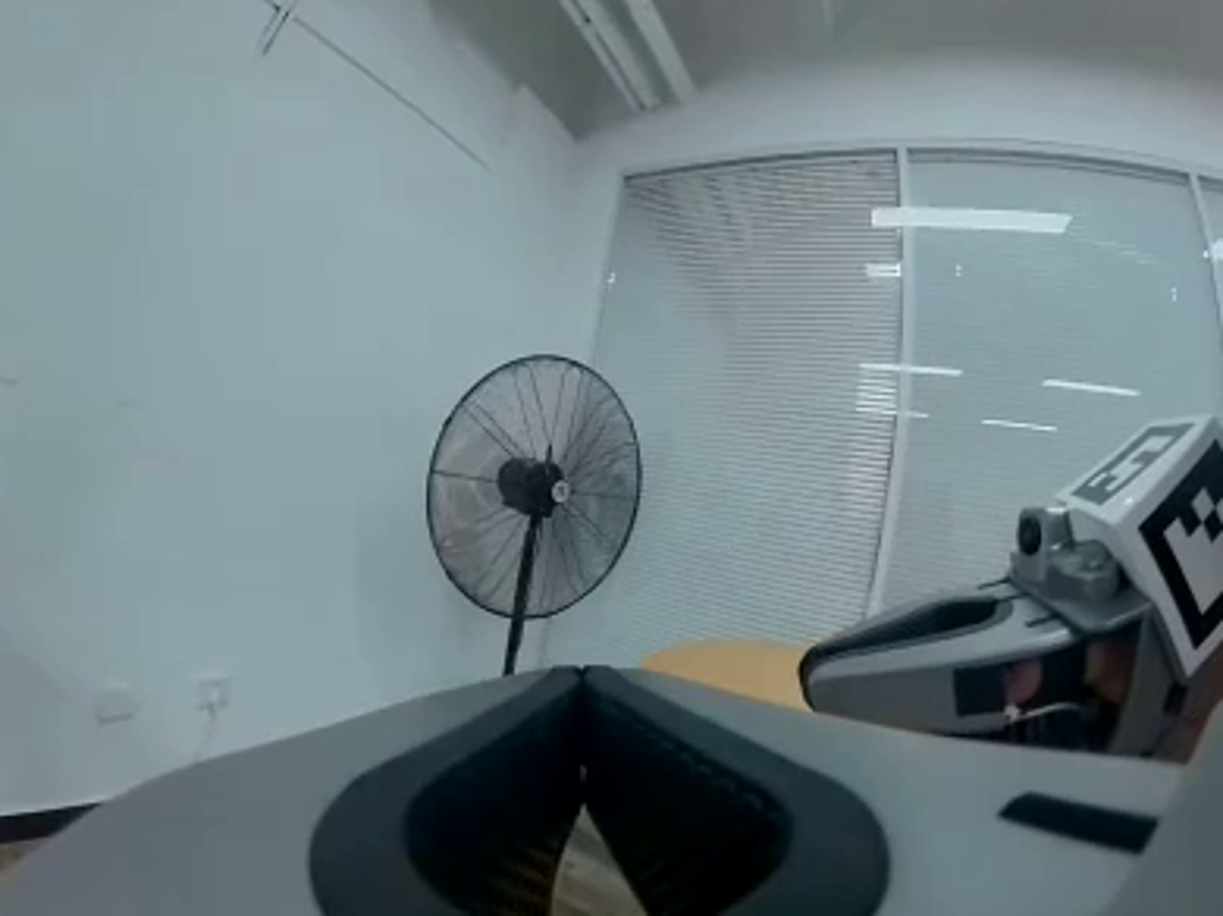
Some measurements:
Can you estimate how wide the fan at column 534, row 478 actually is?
Something like 2.4 ft.
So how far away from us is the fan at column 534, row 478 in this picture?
The fan at column 534, row 478 sits about 4.8 ft away.
